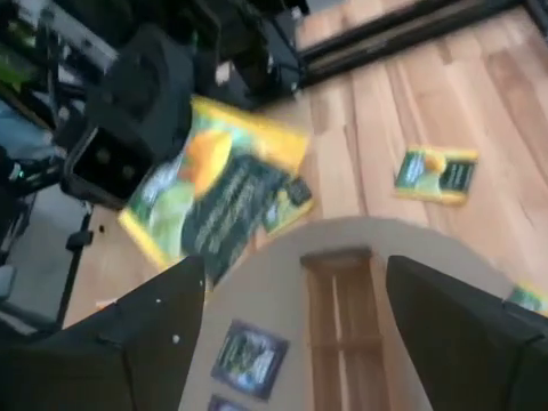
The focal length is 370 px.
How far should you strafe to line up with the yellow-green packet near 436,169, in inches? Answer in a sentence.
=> To line the gripper up with the yellow-green packet near 436,169, it needs to move 7.1in to the right.
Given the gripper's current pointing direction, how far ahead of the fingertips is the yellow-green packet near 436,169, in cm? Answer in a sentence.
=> Counting only the direction the gripper points, the yellow-green packet near 436,169 is ahead of the jaw tips by 31.2cm.
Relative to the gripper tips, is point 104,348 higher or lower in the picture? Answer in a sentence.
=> Point 104,348 is lower in the picture.
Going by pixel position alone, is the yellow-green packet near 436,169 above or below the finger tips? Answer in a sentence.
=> The yellow-green packet near 436,169 appears above the finger tips in the shot.
